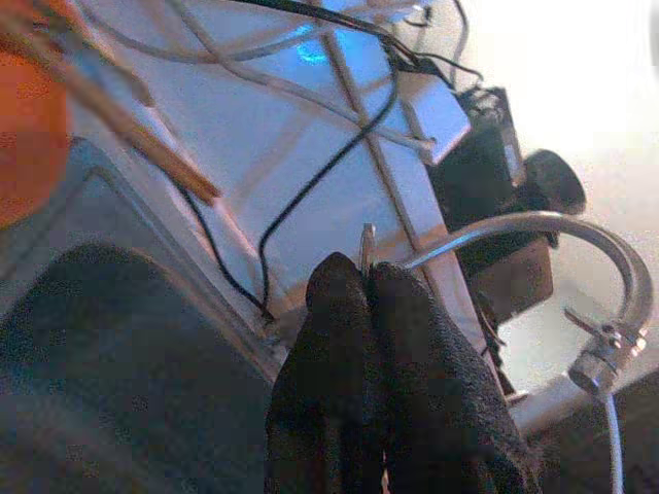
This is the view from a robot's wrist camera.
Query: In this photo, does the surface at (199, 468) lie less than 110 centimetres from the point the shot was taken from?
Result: yes
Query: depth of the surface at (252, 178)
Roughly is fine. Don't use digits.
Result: thirty-nine centimetres
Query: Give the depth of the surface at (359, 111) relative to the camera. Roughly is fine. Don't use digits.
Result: thirty-seven centimetres
